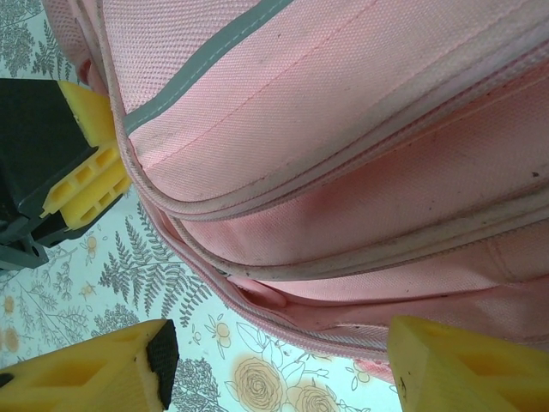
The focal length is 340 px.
From the lens, point (431, 50) is about 8 cm away.
From the lens, point (87, 143) is about 14 cm away.
From the lens, point (16, 54) is about 35 cm away.
From the lens, point (40, 346) is about 34 cm away.
From the lens, point (430, 58) is about 8 cm away.
